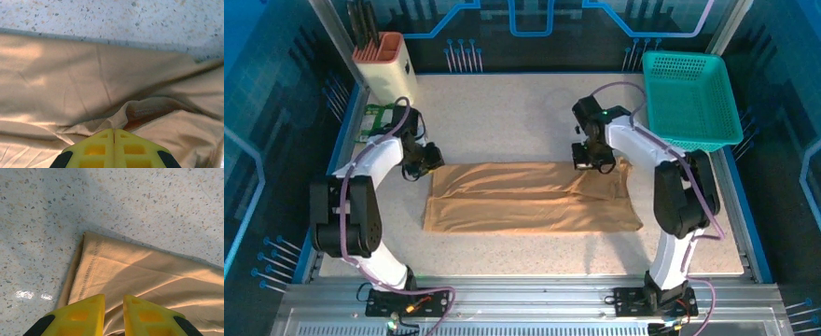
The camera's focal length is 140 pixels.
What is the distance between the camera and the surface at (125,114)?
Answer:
Approx. 138 mm
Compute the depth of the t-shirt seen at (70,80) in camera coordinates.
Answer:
Approx. 147 mm
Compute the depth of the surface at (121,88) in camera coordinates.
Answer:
Approx. 144 mm
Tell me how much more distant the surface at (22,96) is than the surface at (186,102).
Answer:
Approx. 23 mm
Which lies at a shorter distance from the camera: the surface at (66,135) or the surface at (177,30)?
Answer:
The surface at (177,30)
